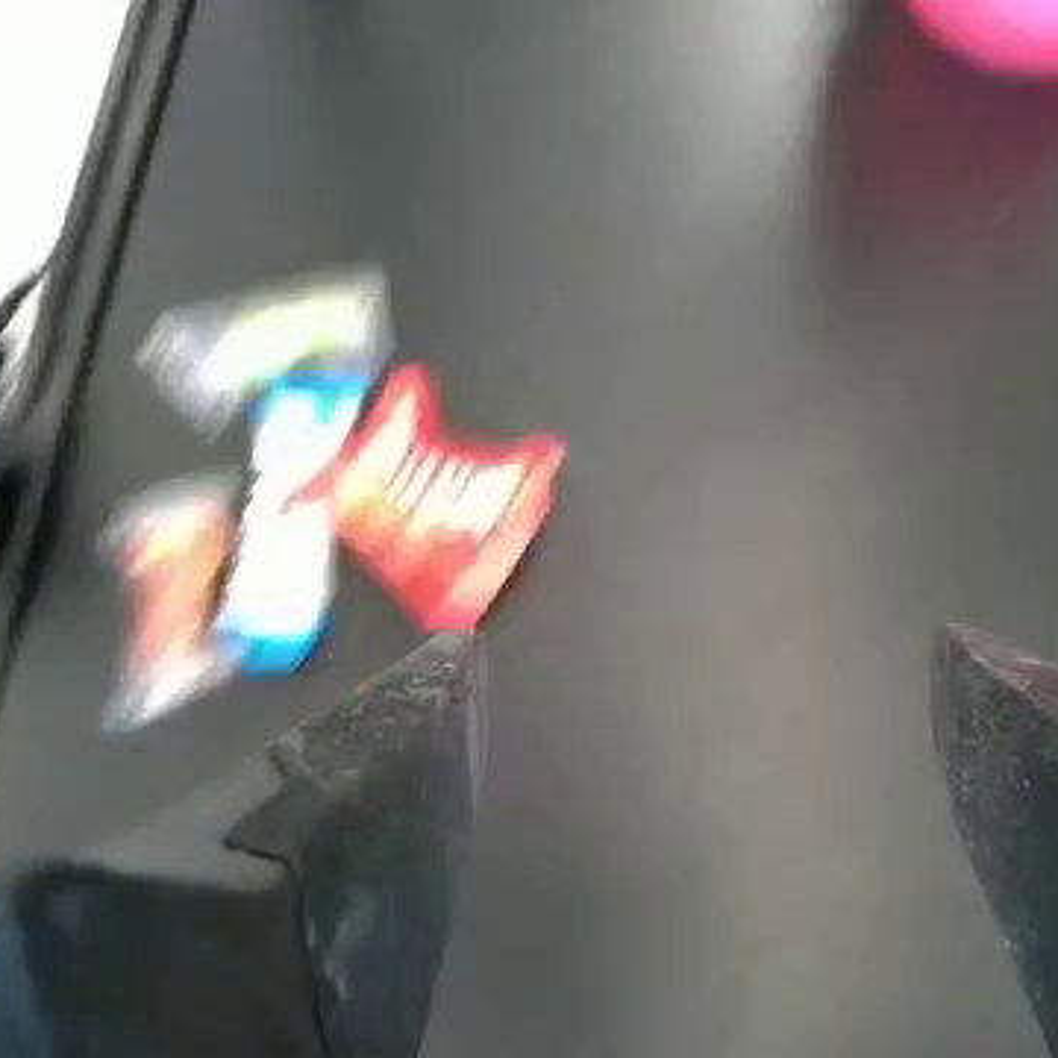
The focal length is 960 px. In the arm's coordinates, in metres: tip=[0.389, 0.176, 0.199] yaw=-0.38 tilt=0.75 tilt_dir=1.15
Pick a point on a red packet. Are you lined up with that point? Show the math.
Red packet: at (436, 498)
Going straight down, the gripper lands at: (619, 831)
Gap right in the picture ≈ -0.060 m
Gap up in the picture ≈ 0.098 m
Picture right, in the arm's axes = (cos(yaw), sin(yaw)) = (cos(-0.38), sin(-0.38)) = (0.929, -0.371)
Picture up, in the arm's axes = (-sin(yaw), cos(yaw)) = (0.371, 0.929)
Move = gap right · picture right + gap up · picture up = -0.060 · (0.929, -0.371) + 0.098 · (0.371, 0.929) = (-0.019, 0.113) m
Goal = tip + move = (0.389, 0.176) + (-0.019, 0.113) = (0.370, 0.289) m
Distance to move = √((-0.019)² + 0.113²) = 0.115 m
Lined up (within 0.02 m)? 0.115 ≥ 0.02, so no
